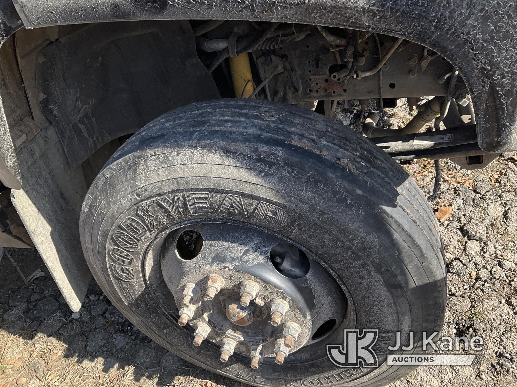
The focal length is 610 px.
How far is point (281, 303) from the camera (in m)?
1.634
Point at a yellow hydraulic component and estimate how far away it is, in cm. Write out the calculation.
Location: (241, 74)
Edge pixels: (238, 55), (244, 97)
Span in the image = sqrt((244 - 238)^2 + (97 - 55)^2) = 42 px
Real span ≈ 13.6 cm
Depth = focal length * real span / span in the image = 610 * 13.6 / 42 = 197.5 cm
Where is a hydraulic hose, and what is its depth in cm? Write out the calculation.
Location: (438, 127)
Edge pixels: (433, 193), (455, 69)
Span in the image = sqrt((455 - 433)^2 + (193 - 69)^2) = 126 px
Real span ≈ 39.8 cm
Depth = focal length * real span / span in the image = 610 * 39.8 / 126 = 192.7 cm
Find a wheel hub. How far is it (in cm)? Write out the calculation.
Location: (245, 291)
Edge pixels: (162, 256), (341, 316)
Span in the image = sqrt((341 - 162)^2 + (316 - 256)^2) = 189 px
Real span ≈ 51.3 cm
Depth = focal length * real span / span in the image = 610 * 51.3 / 189 = 165.6 cm
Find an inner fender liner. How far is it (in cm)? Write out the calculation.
Location: (118, 79)
Edge pixels: (40, 104), (195, 54)
Span in the image = sqrt((195 - 40)^2 + (104 - 54)^2) = 163 px
Real span ≈ 49.2 cm
Depth = focal length * real span / span in the image = 610 * 49.2 / 163 = 184.1 cm
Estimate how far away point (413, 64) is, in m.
1.818
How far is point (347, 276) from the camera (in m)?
1.558
